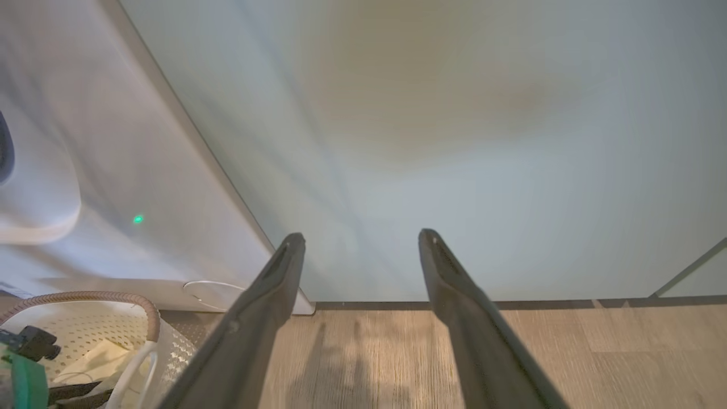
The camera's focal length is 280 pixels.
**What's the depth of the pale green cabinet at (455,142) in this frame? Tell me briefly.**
In this image, the depth of the pale green cabinet at (455,142) is roughly 17.0 centimeters.

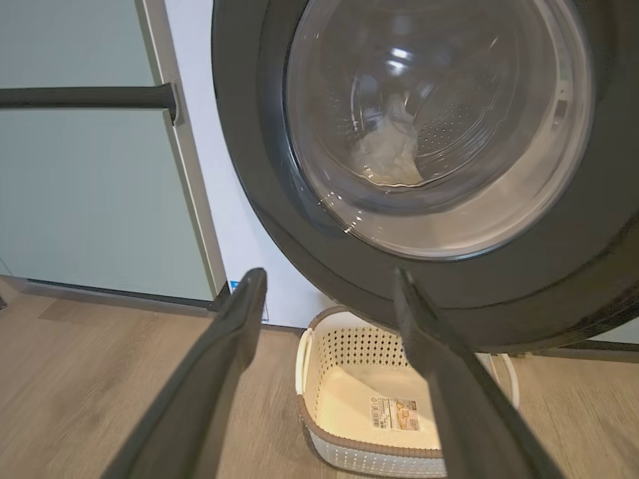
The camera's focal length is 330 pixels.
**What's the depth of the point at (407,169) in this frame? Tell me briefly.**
In this image, the depth of the point at (407,169) is roughly 47.4 centimeters.

